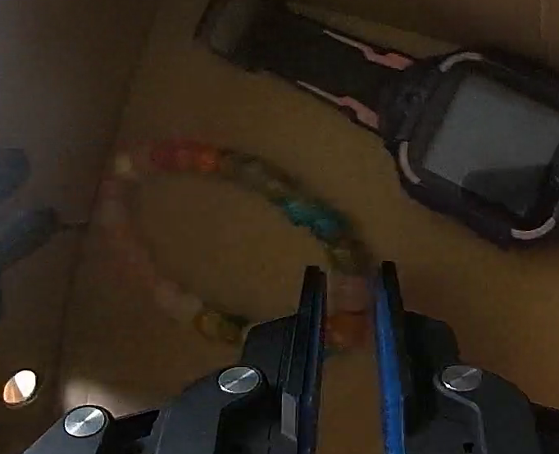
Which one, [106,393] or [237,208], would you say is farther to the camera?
[106,393]

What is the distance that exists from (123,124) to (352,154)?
0.296 feet

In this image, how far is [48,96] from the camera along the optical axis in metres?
0.147

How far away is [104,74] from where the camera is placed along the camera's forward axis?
0.165 meters

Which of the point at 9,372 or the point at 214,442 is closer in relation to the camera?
the point at 214,442

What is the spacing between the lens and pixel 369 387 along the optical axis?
14.2cm

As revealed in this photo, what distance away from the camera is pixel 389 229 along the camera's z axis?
13.8cm

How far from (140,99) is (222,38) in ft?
0.147

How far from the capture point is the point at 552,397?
0.381ft

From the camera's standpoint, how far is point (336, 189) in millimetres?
145

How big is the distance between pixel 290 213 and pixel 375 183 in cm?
2.7

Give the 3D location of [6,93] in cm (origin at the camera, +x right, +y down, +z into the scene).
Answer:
(-8.3, -3.6, 13.2)

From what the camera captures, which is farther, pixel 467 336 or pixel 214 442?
pixel 467 336

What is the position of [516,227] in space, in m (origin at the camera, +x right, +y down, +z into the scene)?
(0.055, 0.001, 0.110)

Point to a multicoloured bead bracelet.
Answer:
(249, 170)

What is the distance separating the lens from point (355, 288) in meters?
0.139

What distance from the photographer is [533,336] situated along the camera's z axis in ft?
0.392

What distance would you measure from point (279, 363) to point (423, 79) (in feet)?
0.256
